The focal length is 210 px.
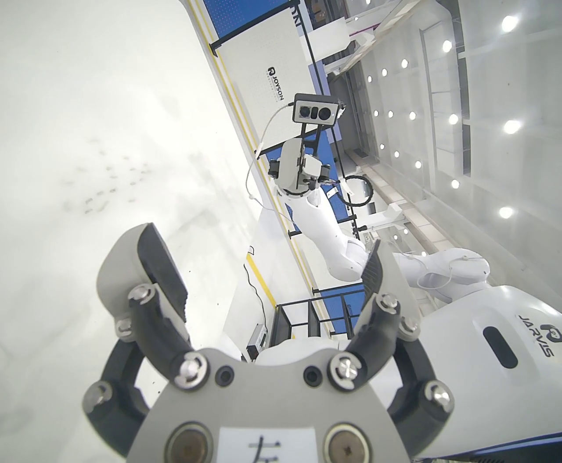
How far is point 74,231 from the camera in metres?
0.17

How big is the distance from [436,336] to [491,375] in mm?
92

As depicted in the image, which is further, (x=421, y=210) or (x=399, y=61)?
(x=421, y=210)

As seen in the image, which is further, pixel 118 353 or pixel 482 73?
pixel 482 73

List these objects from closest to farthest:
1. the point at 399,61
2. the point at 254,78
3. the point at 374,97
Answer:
1. the point at 254,78
2. the point at 399,61
3. the point at 374,97

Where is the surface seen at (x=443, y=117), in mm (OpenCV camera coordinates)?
(3591, -2412, 4198)

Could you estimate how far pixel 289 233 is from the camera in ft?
11.74

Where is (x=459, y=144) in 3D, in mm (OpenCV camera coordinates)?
(3807, -1773, 4072)

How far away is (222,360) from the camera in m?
0.06

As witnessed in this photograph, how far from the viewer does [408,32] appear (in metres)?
4.08

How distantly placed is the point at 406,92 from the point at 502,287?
6.34 m

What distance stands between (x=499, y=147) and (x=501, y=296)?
479.4 cm

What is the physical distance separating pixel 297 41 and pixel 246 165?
2.49 m

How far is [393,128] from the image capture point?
19.081ft

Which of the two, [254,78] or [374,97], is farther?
[374,97]

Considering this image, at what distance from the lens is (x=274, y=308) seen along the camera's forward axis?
2.25m

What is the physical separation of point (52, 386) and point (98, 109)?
260 mm

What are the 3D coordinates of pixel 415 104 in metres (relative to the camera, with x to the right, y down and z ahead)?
(3.360, -3.006, 4.759)

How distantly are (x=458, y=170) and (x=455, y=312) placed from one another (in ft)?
18.26

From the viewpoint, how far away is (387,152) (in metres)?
6.42

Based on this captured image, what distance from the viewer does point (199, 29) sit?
2191 mm

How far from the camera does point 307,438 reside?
46mm

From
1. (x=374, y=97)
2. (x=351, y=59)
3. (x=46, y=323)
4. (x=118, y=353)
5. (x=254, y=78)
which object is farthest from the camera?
(x=374, y=97)
